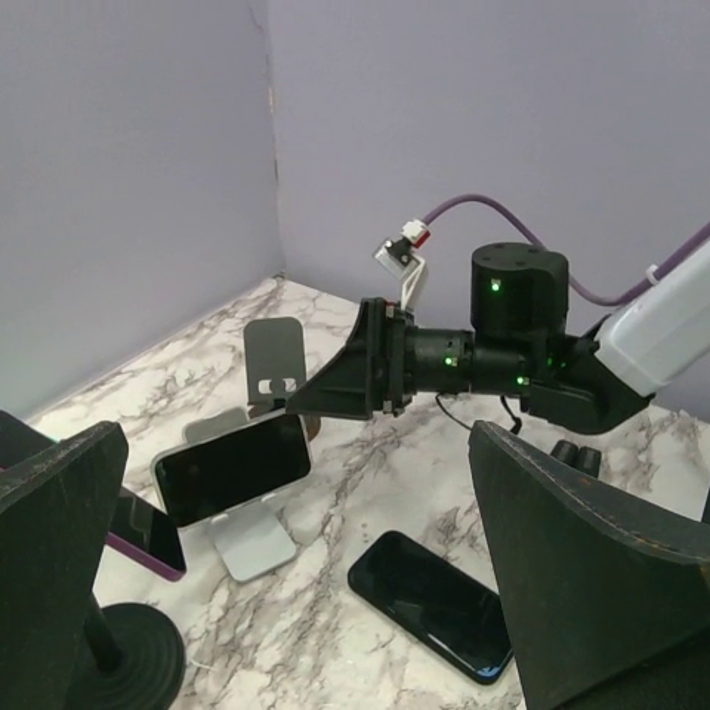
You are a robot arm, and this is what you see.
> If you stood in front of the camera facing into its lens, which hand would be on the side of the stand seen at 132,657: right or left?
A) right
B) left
A)
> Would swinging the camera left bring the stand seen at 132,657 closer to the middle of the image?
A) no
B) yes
B)
